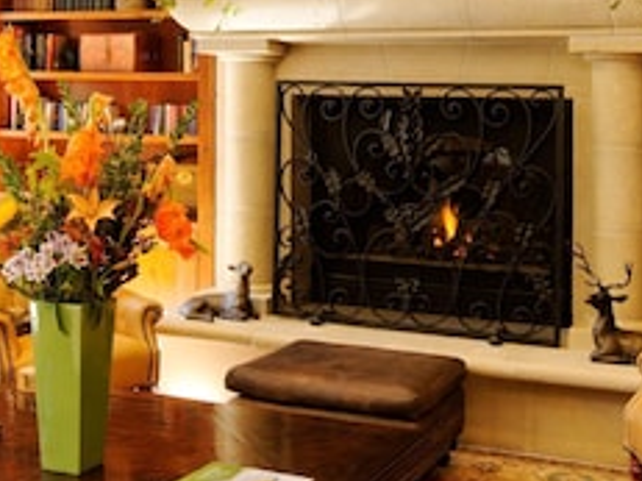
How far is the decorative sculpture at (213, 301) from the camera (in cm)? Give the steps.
Endpoints: (178, 310), (258, 310)
Physical size: about 34.5 cm
Size in pixels = 258 - 178 = 80 px
Focal length: about 1100 px
Depth = focal length * physical size / size in pixels = 1100 * 34.5 / 80 = 474.4 cm
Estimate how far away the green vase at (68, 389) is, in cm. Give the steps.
Endpoints: (73, 303), (68, 476)
Physical size: about 35.8 cm
Size in pixels = sqrt((73 - 68)^2 + (476 - 303)^2) = 173 px
Depth = focal length * physical size / size in pixels = 1100 * 35.8 / 173 = 227.6 cm
